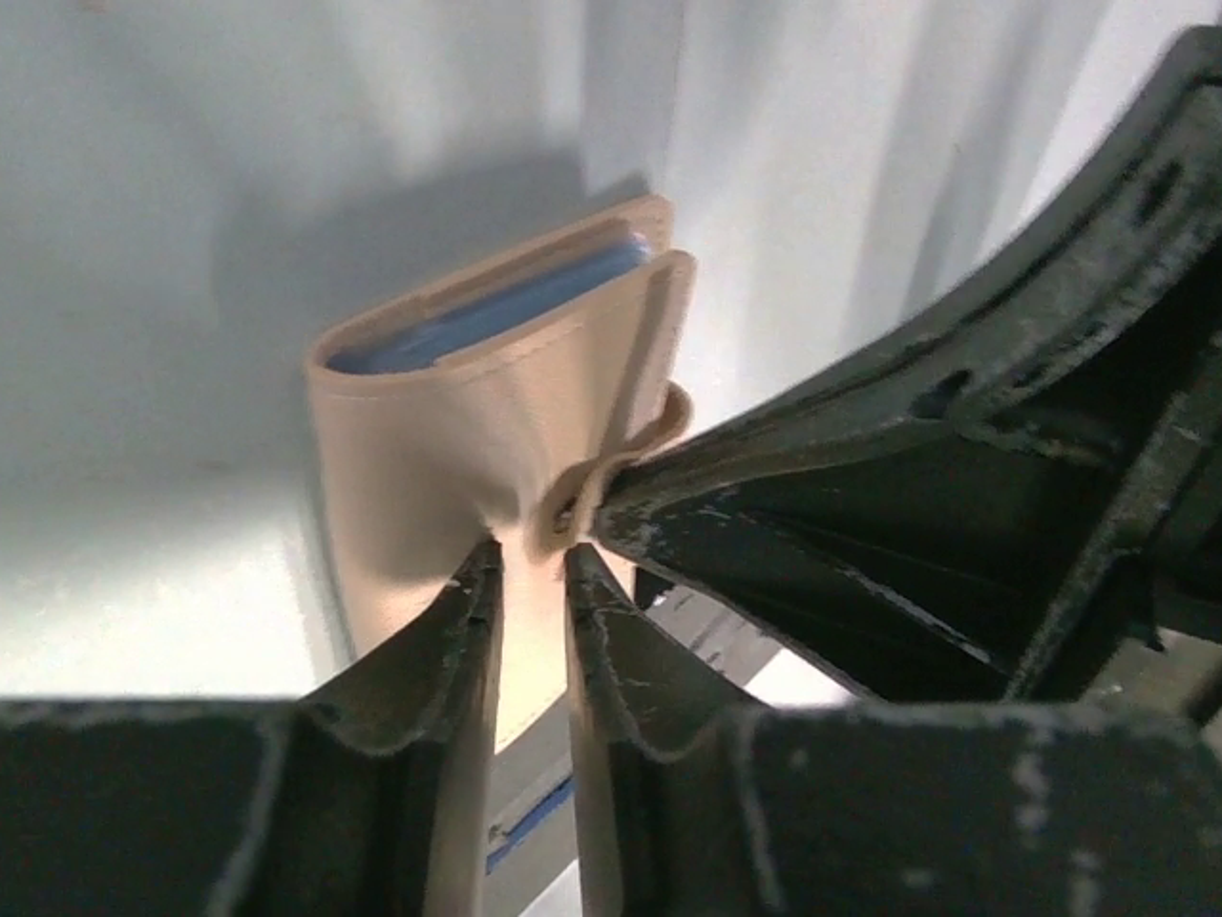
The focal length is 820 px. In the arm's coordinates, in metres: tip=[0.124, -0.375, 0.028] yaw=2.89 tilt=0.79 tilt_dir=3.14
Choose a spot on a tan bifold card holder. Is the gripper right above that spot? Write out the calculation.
Tan bifold card holder: pixel (478, 440)
Where the gripper would land: (503, 542)
Error right in the picture ≈ -0.005 m
Error up in the picture ≈ 0.027 m
Picture right, in the arm's axes = (cos(yaw), sin(yaw)) = (cos(2.89), sin(2.89)) = (-0.969, 0.249)
Picture up, in the arm's axes = (-sin(yaw), cos(yaw)) = (-0.249, -0.969)
Move = error right · picture right + error up · picture up = -0.005 · (-0.969, 0.249) + 0.027 · (-0.249, -0.969) = (-0.002, -0.027) m
New position = tip + move = (0.124, -0.375) + (-0.002, -0.027) = (0.122, -0.402) m
Length of the move = √((-0.002)² + (-0.027)²) = 0.027 m
Lined up (within 0.02 m)? 0.027 ≥ 0.02, so no
